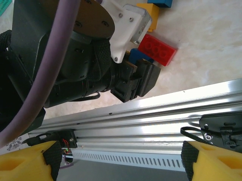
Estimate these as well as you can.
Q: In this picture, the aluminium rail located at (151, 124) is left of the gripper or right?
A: right
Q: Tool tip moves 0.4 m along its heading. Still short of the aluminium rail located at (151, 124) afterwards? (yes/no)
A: no
